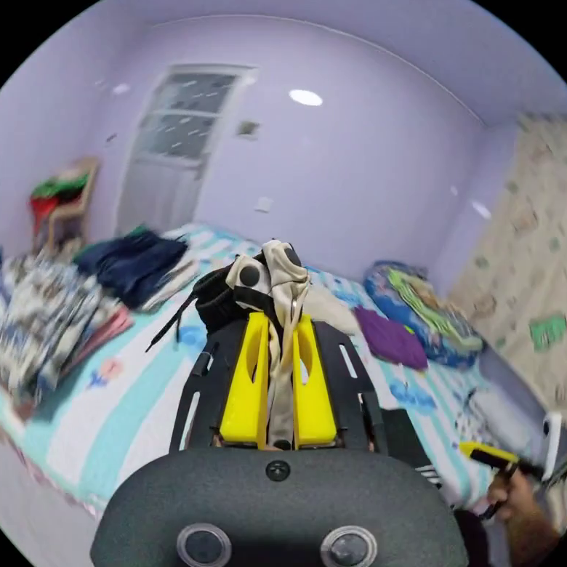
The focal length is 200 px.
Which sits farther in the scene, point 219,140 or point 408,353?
point 219,140

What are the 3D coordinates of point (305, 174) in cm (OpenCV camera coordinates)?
(19.1, -95.9, 167.8)

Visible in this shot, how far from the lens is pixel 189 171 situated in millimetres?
1697

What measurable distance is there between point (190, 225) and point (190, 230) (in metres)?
0.175

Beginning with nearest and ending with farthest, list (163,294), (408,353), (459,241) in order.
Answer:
(163,294) → (408,353) → (459,241)

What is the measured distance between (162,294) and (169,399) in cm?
40.7

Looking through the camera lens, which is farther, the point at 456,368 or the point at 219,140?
the point at 219,140

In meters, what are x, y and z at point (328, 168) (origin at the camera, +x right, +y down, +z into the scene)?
(0.387, -1.023, 1.649)

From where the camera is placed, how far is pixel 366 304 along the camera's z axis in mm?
1504

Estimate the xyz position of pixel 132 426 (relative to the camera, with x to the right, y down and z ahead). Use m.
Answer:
(-0.296, 0.263, 0.264)

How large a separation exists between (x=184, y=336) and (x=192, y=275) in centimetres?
36.8

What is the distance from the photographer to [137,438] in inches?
9.74

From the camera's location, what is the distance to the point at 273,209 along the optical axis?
1.787 metres

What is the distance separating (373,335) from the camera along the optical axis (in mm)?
917

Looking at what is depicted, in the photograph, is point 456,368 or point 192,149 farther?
point 192,149

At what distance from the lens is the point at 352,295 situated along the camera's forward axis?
1.556 metres

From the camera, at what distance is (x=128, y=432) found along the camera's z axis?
0.814 feet

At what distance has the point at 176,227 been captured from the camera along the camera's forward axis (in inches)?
74.05

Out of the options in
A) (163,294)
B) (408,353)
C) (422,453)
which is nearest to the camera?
(422,453)

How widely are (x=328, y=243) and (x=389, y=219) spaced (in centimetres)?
64.8

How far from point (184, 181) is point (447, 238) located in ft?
8.916

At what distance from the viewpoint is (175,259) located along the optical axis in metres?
0.782

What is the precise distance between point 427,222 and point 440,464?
2.053m
